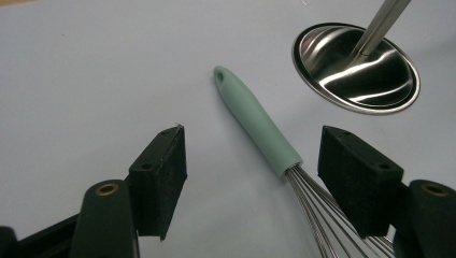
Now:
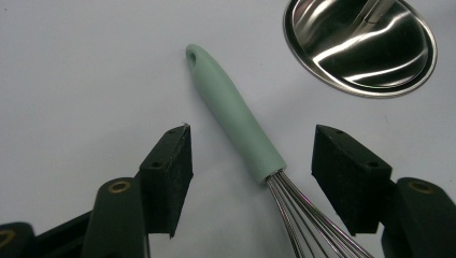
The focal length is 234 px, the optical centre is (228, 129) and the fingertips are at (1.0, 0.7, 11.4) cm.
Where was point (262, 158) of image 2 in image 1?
[281, 154]
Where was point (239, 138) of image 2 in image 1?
[260, 137]
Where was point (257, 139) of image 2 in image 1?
[276, 138]
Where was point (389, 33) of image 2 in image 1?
[381, 64]
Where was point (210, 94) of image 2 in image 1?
[235, 103]
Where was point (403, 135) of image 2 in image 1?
[399, 145]
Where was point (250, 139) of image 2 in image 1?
[270, 138]
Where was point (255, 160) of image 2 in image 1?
[275, 155]
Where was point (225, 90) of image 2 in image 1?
[248, 100]
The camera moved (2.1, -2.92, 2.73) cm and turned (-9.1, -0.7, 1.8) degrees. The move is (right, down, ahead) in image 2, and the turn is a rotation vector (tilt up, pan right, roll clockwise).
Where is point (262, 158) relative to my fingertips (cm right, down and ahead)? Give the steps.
In image 1: (281, 154)
Lens distortion: small
Corrected for the turn = (281, 154) rotated by (9.1, 0.7, -1.8) degrees = (284, 115)
Parallax in y = 115 - 158 = -43 px
Pixels from centre = 115 - 129 = -14 px
Depth = (focal length * move down - pixels from centre * move ahead) / parallax = (234 * (-2.92) - (-14) * 2.73) / (-43) = (-683.28 - (-38.22)) / (-43) = -645.06 / (-43) = 15.0 cm
Right of the camera = (x - centre x) * depth / focal length = (262 - 228) * 15.0 / 234 = 2.2 cm
Down from the camera = (y - centre y) * depth / focal length = (158 - 129) * 15.0 / 234 = 1.9 cm
From the fingertips = (right, down, depth) - fingertips = (2.2, 1.9, 15.0) - (1.0, 0.7, 11.4) = (1.2, 1.2, 3.6) cm
Between the fingers? no
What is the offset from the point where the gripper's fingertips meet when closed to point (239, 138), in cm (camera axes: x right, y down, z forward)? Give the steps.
In image 1: (260, 137)
Lens distortion: small
Corrected for the turn = (260, 137) rotated by (9.1, 0.7, -1.8) degrees = (263, 99)
Parallax in y = 99 - 138 = -39 px
Pixels from centre = 99 - 129 = -30 px
Depth = (focal length * move down - pixels from centre * move ahead) / parallax = (234 * (-2.92) - (-30) * 2.73) / (-39) = (-683.28 - (-81.9)) / (-39) = -601.38 / (-39) = 15.4 cm
Right of the camera = (x - centre x) * depth / focal length = (239 - 228) * 15.4 / 234 = 0.7 cm
Down from the camera = (y - centre y) * depth / focal length = (138 - 129) * 15.4 / 234 = 0.6 cm
From the fingertips = (right, down, depth) - fingertips = (0.7, 0.6, 15.4) - (1.0, 0.7, 11.4) = (-0.3, -0.1, 4.0) cm
Between the fingers? no
